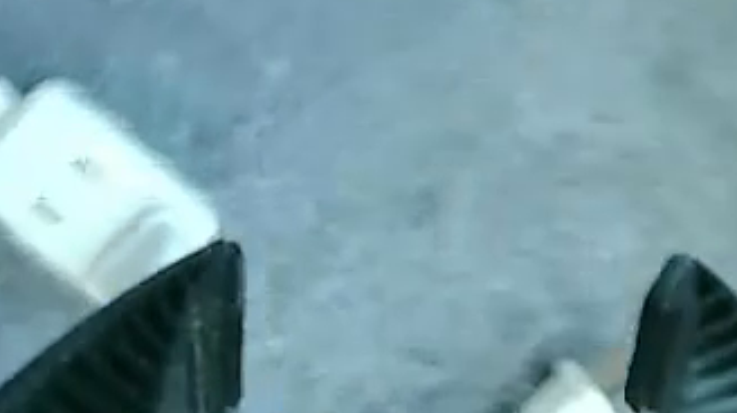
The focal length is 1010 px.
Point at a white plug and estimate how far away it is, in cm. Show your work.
Pixel: (59, 171)
Endpoints: (24, 250), (129, 130)
Apparent span = √((129 − 24)² + (250 − 130)²) = 159 px
Actual span ≈ 3.3 cm
Depth = focal length × actual span ÷ apparent span = 1010 × 3.3 ÷ 159 = 21.0 cm
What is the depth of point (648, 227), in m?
0.255
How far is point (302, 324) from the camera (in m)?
0.242
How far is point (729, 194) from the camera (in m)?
0.257
